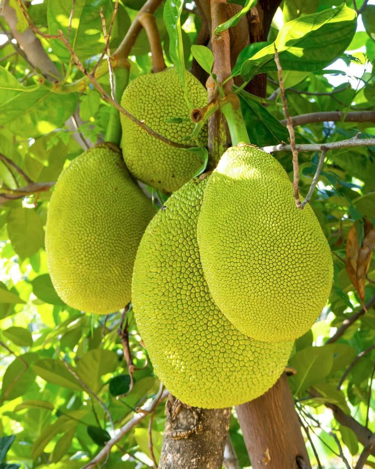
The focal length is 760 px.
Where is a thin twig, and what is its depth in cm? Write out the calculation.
Location: (291, 134)
Edge pixels: (274, 47), (300, 207)
Span in the image = √((300 − 274)² + (207 − 47)²) = 162 px
Actual span ≈ 22.2 cm
Depth = focal length × actual span ÷ span in the image = 760 × 22.2 ÷ 162 = 104.1 cm
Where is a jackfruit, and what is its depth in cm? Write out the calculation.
Location: (194, 315)
Edge pixels: (154, 218), (229, 405)
Span in the image = √((229 − 154)² + (405 − 218)²) = 201 px
Actual span ≈ 34.0 cm
Depth = focal length × actual span ÷ span in the image = 760 × 34.0 ÷ 201 = 128.6 cm
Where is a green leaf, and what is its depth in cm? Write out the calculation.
Location: (306, 42)
Edge pixels: (241, 74), (355, 19)
Span in the image = √((355 − 241)² + (74 − 19)²) = 127 px
Actual span ≈ 20.0 cm
Depth = focal length × actual span ÷ span in the image = 760 × 20.0 ÷ 127 = 119.7 cm
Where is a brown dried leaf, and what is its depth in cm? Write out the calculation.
Location: (352, 255)
Edge pixels: (353, 224), (357, 290)
Span in the image = √((357 − 353)² + (290 − 224)²) = 66 px
Actual span ≈ 12.2 cm
Depth = focal length × actual span ÷ span in the image = 760 × 12.2 ÷ 66 = 140.5 cm
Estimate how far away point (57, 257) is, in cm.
152.8
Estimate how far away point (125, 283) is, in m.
1.532
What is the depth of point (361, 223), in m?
1.412
